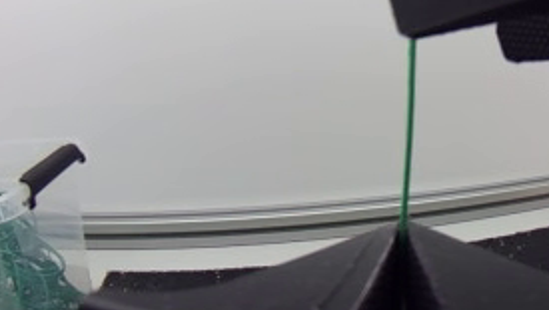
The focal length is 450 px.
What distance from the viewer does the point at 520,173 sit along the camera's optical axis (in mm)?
626

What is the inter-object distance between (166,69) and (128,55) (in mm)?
57

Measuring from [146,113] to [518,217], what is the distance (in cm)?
54.2

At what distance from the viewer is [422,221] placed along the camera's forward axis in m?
0.592

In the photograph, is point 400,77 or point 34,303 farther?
point 400,77

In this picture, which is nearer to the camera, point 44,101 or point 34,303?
point 34,303

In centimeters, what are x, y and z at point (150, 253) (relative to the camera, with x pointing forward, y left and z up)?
(58.3, 16.9, -12.9)

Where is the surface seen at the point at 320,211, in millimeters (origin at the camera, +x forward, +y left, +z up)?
(596, -59, -74)

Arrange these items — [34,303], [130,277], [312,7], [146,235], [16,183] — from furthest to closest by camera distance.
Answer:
1. [146,235]
2. [312,7]
3. [130,277]
4. [34,303]
5. [16,183]

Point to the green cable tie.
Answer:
(410,113)

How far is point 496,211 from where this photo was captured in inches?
23.40

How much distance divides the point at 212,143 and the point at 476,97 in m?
0.376

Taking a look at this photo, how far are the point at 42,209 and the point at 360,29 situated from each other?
43.5cm

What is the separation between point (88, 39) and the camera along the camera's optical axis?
1.866ft

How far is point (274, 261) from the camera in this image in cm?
55.3

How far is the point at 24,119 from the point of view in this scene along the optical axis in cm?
59.6

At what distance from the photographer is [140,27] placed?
0.565 m

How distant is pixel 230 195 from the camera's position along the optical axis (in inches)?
24.73
